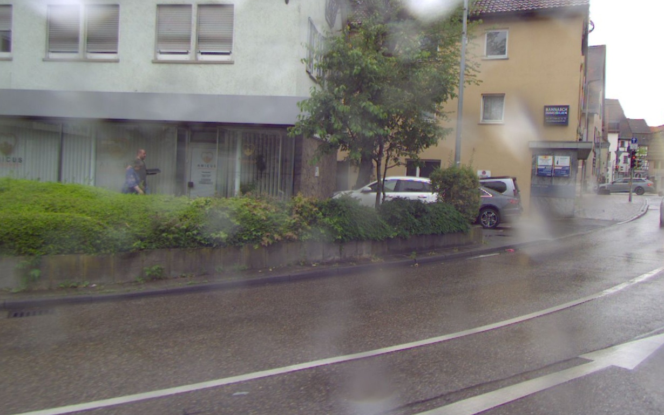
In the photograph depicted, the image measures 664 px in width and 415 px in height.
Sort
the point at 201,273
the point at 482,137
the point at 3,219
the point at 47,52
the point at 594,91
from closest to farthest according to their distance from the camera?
the point at 3,219
the point at 201,273
the point at 47,52
the point at 482,137
the point at 594,91

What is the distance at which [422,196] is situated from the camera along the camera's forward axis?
1270 cm

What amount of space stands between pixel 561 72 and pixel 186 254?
65.1 ft

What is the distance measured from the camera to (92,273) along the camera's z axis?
25.3 feet

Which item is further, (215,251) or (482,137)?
(482,137)

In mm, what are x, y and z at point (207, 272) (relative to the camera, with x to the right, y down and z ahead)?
(-1986, 992, 8540)

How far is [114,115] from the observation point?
14438 mm

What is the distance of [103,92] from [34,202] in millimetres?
6543

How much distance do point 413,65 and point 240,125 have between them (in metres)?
5.91

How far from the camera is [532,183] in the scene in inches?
919

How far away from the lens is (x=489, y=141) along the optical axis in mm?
24063

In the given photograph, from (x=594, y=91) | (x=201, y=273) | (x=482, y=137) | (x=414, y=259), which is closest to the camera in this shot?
(x=201, y=273)

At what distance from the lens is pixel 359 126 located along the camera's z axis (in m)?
9.92

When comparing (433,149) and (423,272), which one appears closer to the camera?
(423,272)

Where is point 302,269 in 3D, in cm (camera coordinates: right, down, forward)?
(-51, 103, 931)

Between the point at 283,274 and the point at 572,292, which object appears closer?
the point at 572,292

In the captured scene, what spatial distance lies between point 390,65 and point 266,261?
4847mm

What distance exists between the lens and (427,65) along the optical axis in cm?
1091

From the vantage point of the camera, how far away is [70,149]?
48.8 feet

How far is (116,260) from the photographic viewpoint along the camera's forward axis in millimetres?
7871

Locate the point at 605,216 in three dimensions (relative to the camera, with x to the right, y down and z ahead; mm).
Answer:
(11166, 324, 21724)

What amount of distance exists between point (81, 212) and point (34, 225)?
0.65 m

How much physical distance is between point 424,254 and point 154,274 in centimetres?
564
